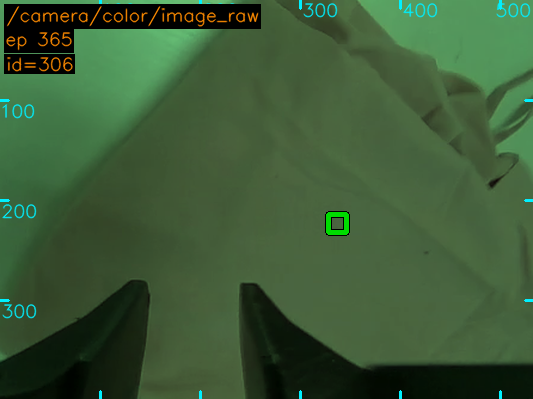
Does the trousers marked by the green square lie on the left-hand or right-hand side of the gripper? right
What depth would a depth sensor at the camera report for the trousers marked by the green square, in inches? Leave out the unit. 11.4
